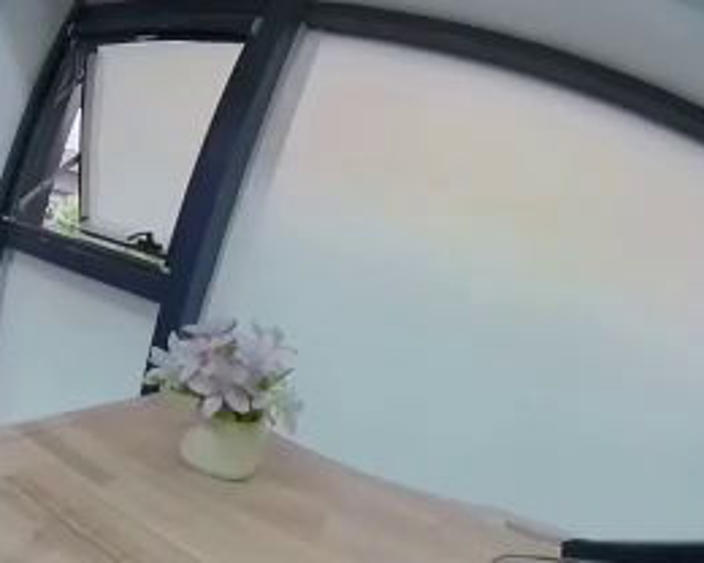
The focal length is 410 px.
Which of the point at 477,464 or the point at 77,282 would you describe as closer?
the point at 477,464

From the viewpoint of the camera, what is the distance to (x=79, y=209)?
1441 millimetres

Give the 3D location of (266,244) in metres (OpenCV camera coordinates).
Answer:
(-0.221, -0.098, 1.068)

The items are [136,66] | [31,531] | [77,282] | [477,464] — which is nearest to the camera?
[31,531]

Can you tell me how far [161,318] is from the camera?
3.315 ft

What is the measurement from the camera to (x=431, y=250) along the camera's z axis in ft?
3.209

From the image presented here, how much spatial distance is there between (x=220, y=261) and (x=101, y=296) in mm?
410

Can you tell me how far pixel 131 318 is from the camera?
1.097m

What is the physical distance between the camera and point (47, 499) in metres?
0.292

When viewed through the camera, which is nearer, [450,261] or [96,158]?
[450,261]

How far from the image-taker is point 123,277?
1083 mm

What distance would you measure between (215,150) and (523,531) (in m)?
1.084

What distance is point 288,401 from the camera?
46.0 centimetres

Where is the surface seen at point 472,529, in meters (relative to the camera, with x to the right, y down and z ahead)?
(0.169, 0.346, 0.489)

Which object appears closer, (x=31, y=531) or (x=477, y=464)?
(x=31, y=531)

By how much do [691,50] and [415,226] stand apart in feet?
2.499

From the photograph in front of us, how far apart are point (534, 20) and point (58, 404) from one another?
1730 mm

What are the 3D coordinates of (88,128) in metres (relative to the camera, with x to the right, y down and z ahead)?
(-0.980, -0.600, 1.396)

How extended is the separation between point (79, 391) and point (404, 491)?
1.090 meters

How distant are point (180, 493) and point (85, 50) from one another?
5.339 feet

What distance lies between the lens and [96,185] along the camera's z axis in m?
1.344

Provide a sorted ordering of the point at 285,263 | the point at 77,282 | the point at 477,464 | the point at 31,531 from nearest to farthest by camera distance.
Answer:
the point at 31,531
the point at 477,464
the point at 285,263
the point at 77,282

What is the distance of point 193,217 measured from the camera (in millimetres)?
1026
